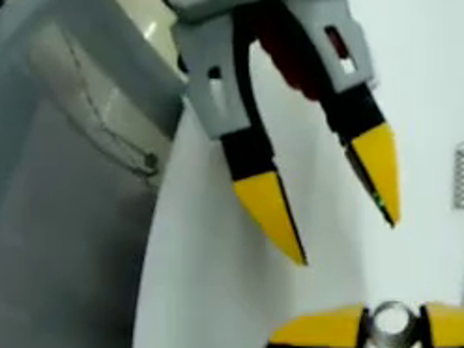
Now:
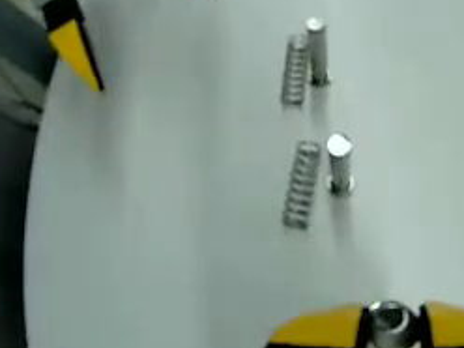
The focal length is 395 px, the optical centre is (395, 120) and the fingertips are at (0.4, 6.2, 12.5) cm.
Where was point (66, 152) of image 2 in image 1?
[186, 219]
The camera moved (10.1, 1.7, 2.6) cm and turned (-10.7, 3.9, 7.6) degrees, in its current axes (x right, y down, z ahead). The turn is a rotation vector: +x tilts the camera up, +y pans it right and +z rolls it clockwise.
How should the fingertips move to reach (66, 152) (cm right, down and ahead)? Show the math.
Same point in image 1: (186, 219)
Lens distortion: too large to triangulate
Estimated depth ≈ 21.5 cm
Right of the camera ≈ -24.3 cm
Down from the camera ≈ 2.4 cm
From the fingertips = (right, down, depth) − fingertips = (-24.3, 2.4, 21.5) − (0.4, 6.2, 12.5) = (-24.7, -3.8, 9.0) cm
Between the fingers? no
